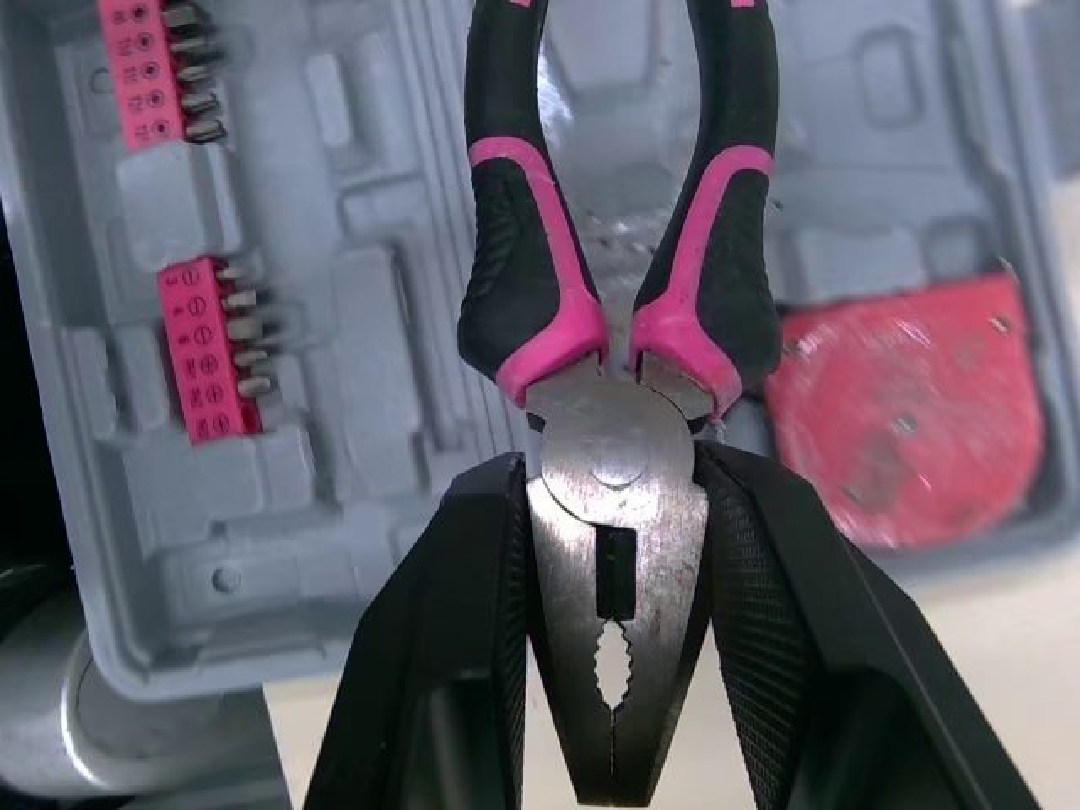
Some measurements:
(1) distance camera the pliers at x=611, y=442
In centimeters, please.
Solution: 8.6 centimeters.
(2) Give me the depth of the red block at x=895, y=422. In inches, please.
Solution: 5.8 inches.
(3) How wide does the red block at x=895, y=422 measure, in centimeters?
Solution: 5.6 centimeters.
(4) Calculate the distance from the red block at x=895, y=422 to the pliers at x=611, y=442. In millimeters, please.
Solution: 93 millimeters.
